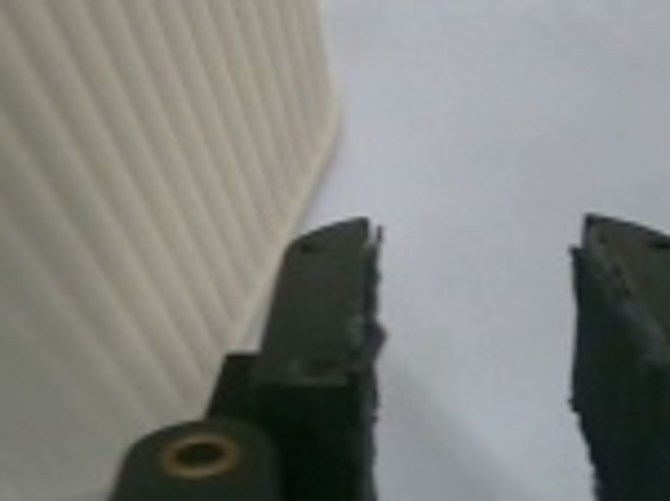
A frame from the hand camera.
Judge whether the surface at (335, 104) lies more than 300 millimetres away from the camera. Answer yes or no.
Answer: no
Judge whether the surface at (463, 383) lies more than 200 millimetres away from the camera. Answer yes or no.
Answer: no
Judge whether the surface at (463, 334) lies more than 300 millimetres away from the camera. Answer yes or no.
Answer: no
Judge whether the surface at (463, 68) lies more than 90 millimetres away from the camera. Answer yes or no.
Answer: yes
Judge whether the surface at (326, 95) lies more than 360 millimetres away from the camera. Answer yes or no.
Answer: no
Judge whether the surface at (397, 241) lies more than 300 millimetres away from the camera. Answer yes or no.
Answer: no
